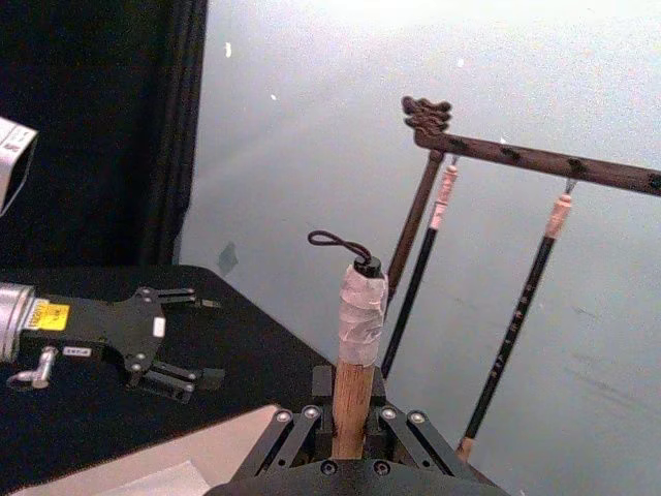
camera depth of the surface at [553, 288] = 41.2 cm
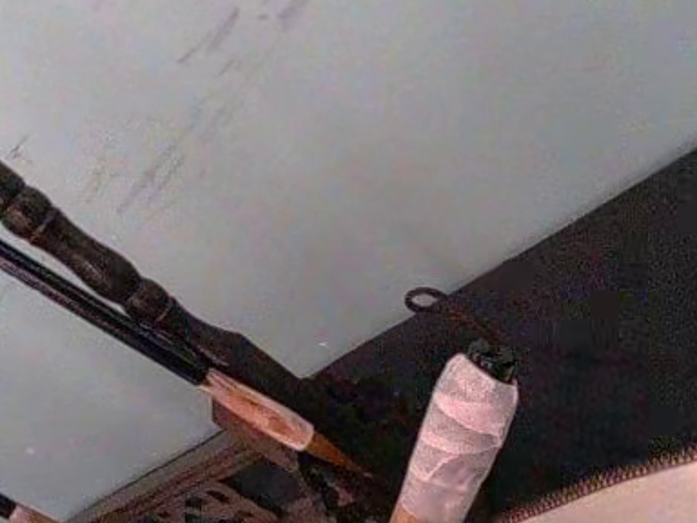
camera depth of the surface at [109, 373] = 48.7 cm
